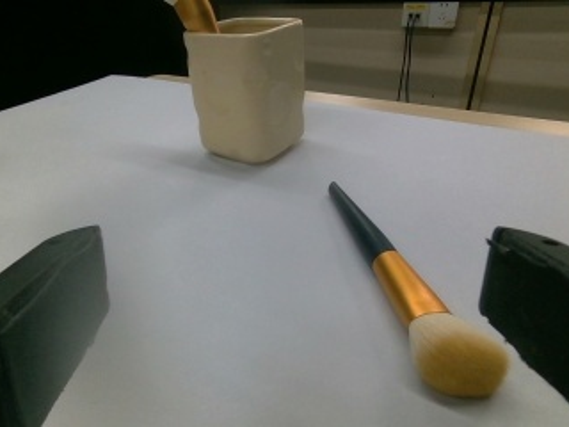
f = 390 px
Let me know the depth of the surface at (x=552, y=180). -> 11.8 in
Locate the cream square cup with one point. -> (x=246, y=86)
